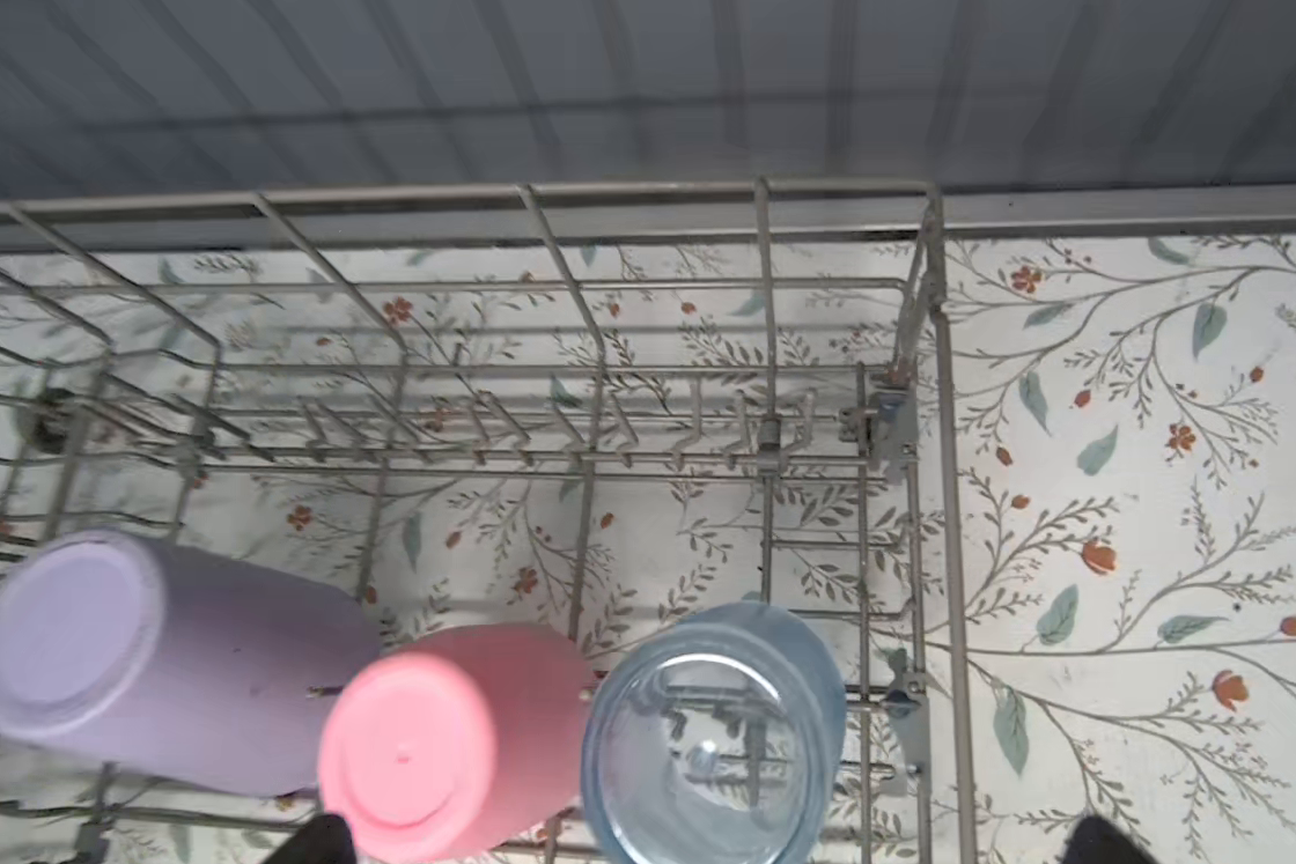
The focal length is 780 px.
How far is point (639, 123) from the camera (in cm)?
44.3
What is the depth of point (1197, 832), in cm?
33.5
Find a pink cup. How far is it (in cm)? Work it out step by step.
Pixel: (461, 722)
Endpoints: (412, 644), (505, 839)
Size in pixels = √((505 − 412)² + (839 − 644)²) = 216 px
True size ≈ 6.6 cm
Distance = focal length × true size / size in pixels = 780 × 6.6 / 216 = 23.8 cm
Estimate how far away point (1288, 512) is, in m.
0.38
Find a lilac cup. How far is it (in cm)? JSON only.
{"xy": [152, 654], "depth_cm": 23.9}
